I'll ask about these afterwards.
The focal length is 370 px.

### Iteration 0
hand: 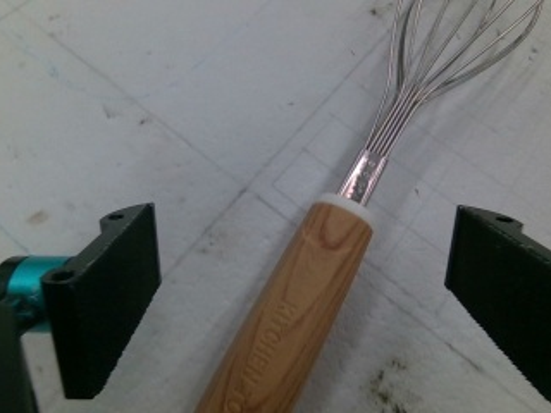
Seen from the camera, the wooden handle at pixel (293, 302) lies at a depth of 10.2 centimetres.

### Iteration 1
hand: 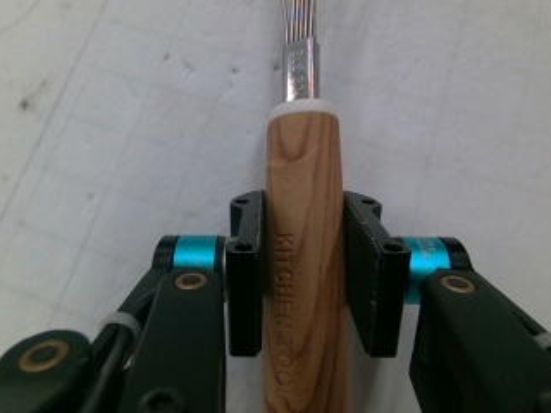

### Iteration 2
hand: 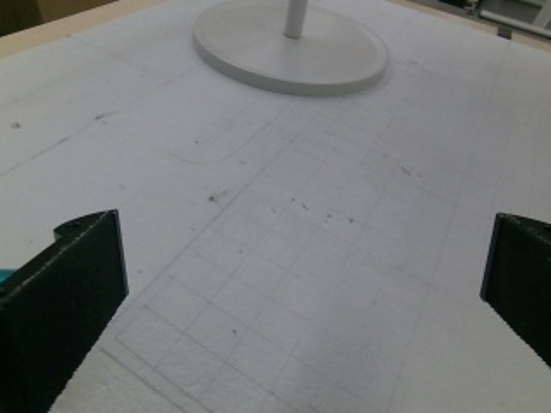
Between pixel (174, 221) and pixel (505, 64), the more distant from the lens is pixel (505, 64).
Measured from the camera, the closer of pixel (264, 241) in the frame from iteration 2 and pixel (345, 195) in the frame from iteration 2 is pixel (264, 241) in the frame from iteration 2.
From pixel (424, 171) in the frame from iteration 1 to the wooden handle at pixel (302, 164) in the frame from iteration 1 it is 5.1 centimetres.
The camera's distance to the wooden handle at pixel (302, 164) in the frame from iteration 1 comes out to 8.5 centimetres.
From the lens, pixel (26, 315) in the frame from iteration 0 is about 6.8 centimetres away.
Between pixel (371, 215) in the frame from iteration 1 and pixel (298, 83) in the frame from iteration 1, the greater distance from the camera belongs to pixel (298, 83) in the frame from iteration 1.
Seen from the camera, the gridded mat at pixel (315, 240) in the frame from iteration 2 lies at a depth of 22.4 centimetres.
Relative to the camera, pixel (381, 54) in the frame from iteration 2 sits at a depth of 40.3 centimetres.
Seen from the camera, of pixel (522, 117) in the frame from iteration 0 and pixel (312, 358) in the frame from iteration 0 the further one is pixel (522, 117) in the frame from iteration 0.
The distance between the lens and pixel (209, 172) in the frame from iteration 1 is 11.9 centimetres.
